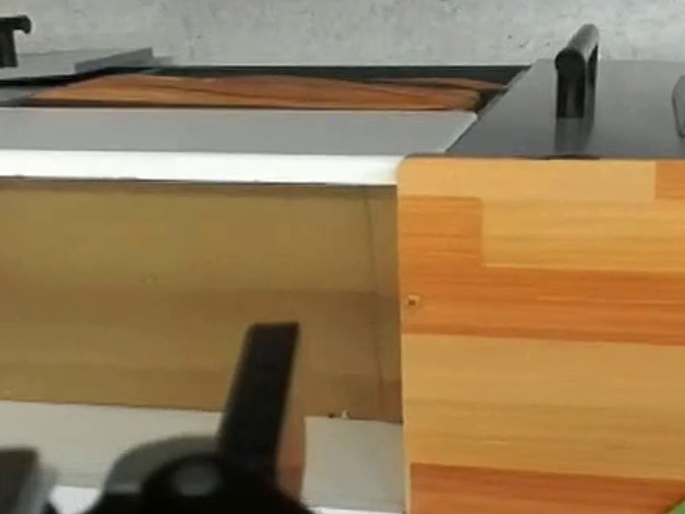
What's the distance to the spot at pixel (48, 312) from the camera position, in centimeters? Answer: Approximately 62.3 cm.
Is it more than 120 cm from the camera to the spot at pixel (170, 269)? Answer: Nope.
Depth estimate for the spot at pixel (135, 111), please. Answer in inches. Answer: Approximately 26.6 in.
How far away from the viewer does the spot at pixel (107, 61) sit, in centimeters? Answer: Approximately 103.7 cm.
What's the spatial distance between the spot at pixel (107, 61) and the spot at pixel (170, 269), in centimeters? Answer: Approximately 49.2 cm.
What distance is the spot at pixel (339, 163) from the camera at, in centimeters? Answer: Approximately 48.9 cm.
